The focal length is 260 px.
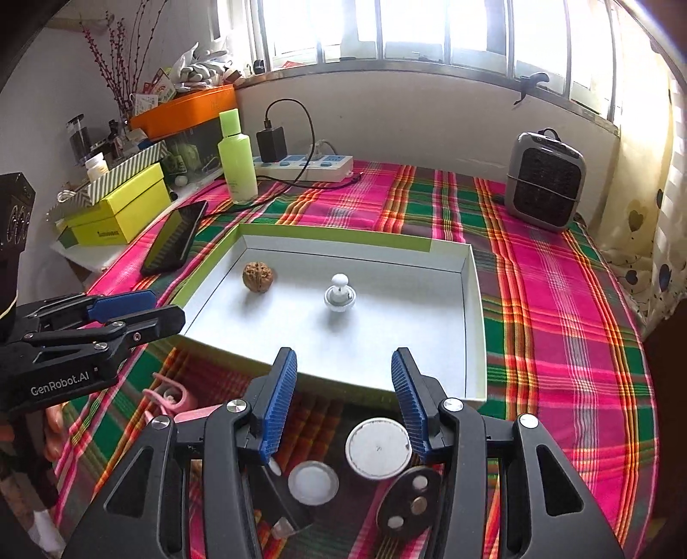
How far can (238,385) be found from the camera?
17.6cm

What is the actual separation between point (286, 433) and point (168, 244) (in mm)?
298

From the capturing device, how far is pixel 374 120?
49.2 cm

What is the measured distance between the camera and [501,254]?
26.3 cm

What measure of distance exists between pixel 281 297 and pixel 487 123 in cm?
52.7

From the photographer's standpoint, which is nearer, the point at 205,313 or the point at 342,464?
the point at 342,464

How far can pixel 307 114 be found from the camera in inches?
20.04

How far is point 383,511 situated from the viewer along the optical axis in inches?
3.85

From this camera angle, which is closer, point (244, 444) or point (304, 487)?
point (244, 444)

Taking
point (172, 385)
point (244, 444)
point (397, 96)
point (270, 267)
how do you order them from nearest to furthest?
point (244, 444) → point (172, 385) → point (270, 267) → point (397, 96)

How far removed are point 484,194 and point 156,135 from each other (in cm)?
70.3

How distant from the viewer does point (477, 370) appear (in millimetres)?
147

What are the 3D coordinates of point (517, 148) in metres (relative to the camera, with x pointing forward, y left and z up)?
(0.263, -0.239, 0.190)

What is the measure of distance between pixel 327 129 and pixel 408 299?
49.8cm

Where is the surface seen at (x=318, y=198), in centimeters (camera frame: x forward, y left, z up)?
(37.0, 3.3, 13.1)

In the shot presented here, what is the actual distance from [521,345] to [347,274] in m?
0.171

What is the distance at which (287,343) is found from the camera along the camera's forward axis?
0.201m

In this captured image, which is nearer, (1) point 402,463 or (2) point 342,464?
(1) point 402,463

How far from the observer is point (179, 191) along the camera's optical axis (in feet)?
1.609

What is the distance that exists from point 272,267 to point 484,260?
0.225m

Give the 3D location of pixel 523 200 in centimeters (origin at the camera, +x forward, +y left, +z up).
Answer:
(29.1, -25.4, 12.3)

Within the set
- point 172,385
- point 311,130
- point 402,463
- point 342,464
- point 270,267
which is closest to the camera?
point 402,463

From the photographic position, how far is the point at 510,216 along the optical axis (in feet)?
1.058
